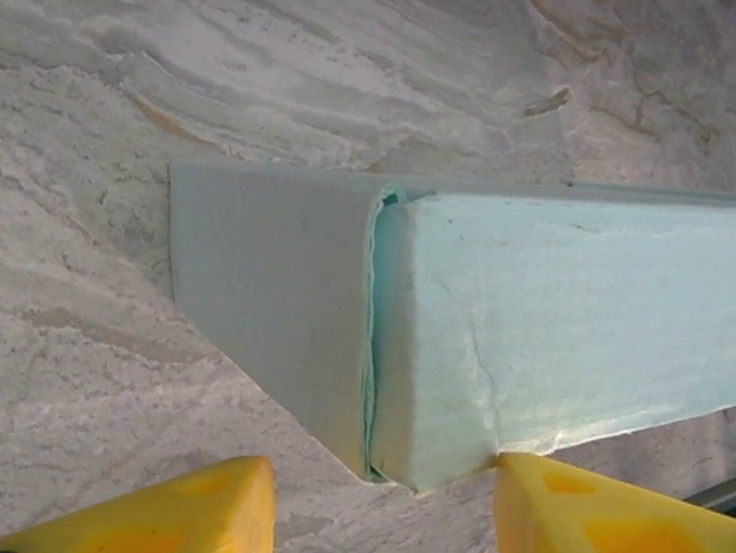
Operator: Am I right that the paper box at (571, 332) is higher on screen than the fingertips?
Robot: Yes.
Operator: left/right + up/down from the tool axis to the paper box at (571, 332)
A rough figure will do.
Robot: Approximately 30mm to the right and 18mm up.
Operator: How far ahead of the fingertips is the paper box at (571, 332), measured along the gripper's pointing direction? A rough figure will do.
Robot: Still 15mm.
